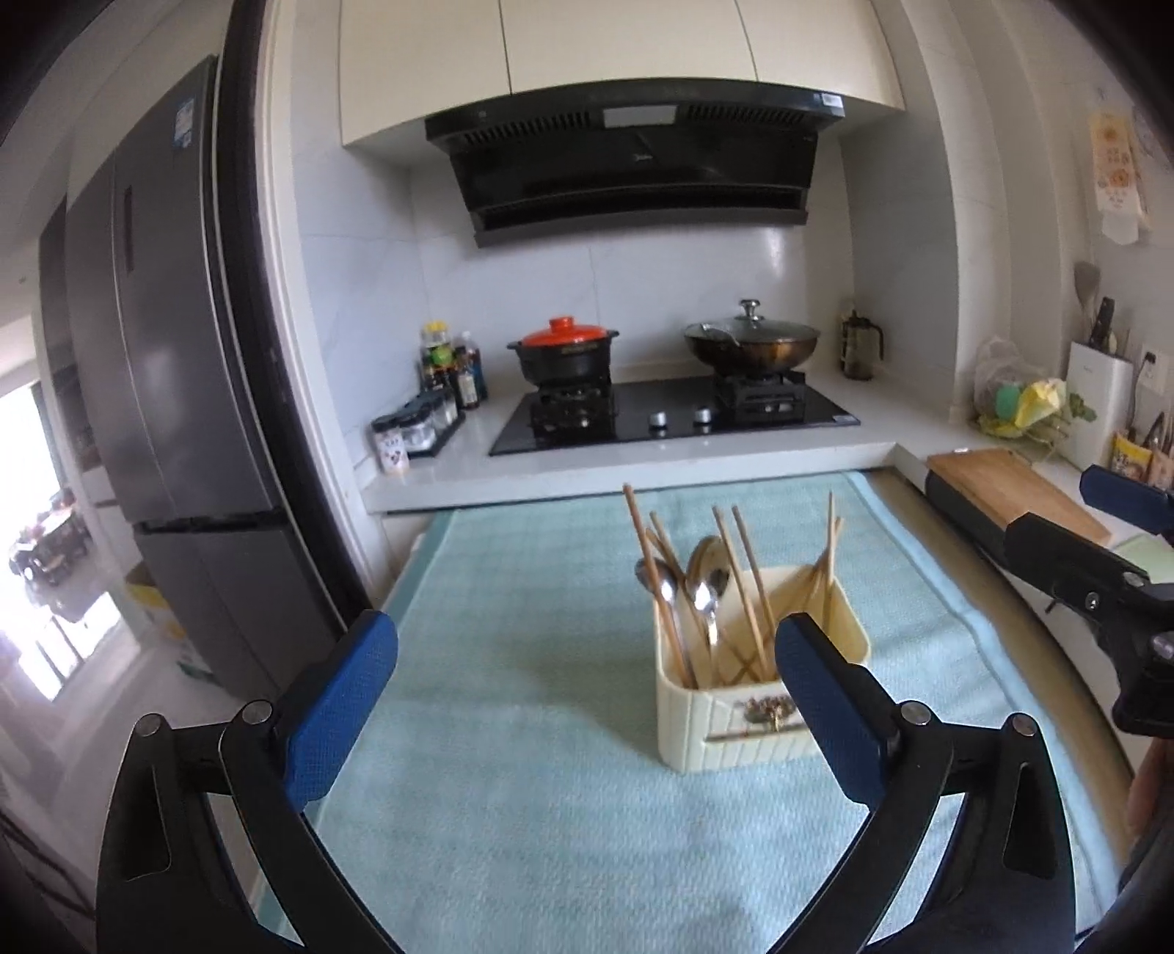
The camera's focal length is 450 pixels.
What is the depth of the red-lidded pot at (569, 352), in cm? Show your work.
Real size ≈ 20.1 cm
Edges: (517, 354), (609, 346)
Size in the image = sqrt((609 - 517)^2 + (354 - 346)^2) = 92 px
Distance = focal length * real size / size in the image = 450 * 20.1 / 92 = 98.3 cm
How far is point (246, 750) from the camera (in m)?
0.053
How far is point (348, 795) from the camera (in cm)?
31.9
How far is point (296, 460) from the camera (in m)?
0.718
